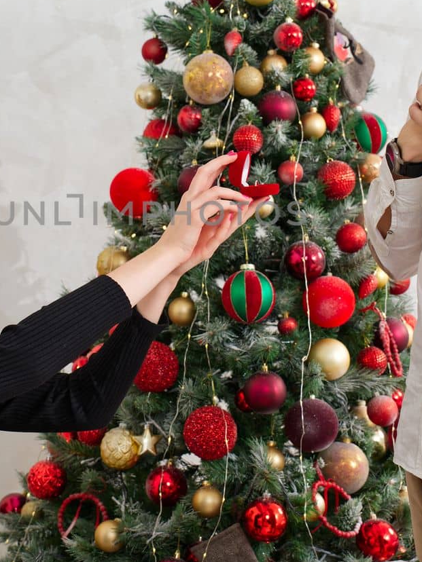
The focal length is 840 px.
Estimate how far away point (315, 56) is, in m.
1.912
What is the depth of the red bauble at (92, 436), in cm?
190.4
